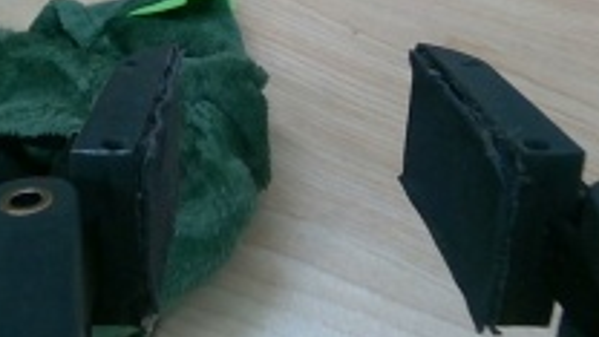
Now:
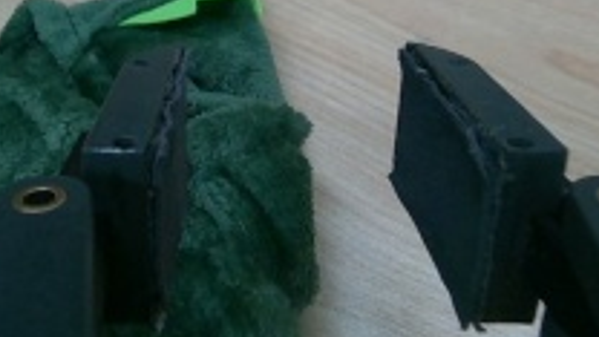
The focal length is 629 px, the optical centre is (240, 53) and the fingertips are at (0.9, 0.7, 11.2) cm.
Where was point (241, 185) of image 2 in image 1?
[218, 105]
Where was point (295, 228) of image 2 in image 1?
[255, 132]
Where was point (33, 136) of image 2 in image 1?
[67, 82]
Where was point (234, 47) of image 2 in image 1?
[214, 30]
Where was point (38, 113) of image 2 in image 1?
[71, 67]
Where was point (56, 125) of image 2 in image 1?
[85, 73]
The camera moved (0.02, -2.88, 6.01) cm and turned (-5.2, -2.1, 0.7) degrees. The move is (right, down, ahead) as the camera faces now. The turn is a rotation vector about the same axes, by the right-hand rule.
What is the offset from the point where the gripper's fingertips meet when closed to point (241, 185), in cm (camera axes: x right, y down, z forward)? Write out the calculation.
In image 1: (218, 105)
Lens distortion: small
Without the rotation = (218, 105) rotated by (5.2, 2.1, -0.7) degrees = (241, 48)
Shift in y = 48 - 185 = -137 px
Pixels from centre = 48 - 53 = -5 px
Depth = (focal length · move down - pixels from centre · move ahead) / shift = (629 · (-2.88) - (-5) · 6.01) / (-137) = (-1811.52 - (-30.05)) / (-137) = -1781.47 / (-137) = 13.0 cm
Right of the camera = (x - centre x) · depth / focal length = (241 - 240) · 13.0 / 629 = 0.0 cm
Down from the camera = (y - centre y) · depth / focal length = (185 - 53) · 13.0 / 629 = 2.7 cm
Offset = (right, down, depth) - fingertips = (0.0, 2.7, 13.0) - (0.9, 0.7, 11.2) = (-0.9, 2.0, 1.8) cm
Between the fingers? no
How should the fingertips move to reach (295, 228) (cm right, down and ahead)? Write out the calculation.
In image 1: (255, 132)
Lens distortion: small
Without the rotation = (255, 132) rotated by (5.2, 2.1, -0.7) degrees = (279, 74)
Shift in y = 74 - 228 = -154 px
Pixels from centre = 74 - 53 = 21 px
Depth = (focal length · move down - pixels from centre · move ahead) / shift = (629 · (-2.88) - 21 · 6.01) / (-154) = (-1811.52 - 126.21) / (-154) = -1937.73 / (-154) = 12.6 cm
Right of the camera = (x - centre x) · depth / focal length = (295 - 240) · 12.6 / 629 = 1.1 cm
Down from the camera = (y - centre y) · depth / focal length = (228 - 53) · 12.6 / 629 = 3.5 cm
Offset = (right, down, depth) - fingertips = (1.1, 3.5, 12.6) - (0.9, 0.7, 11.2) = (0.2, 2.8, 1.4) cm
Between the fingers? no
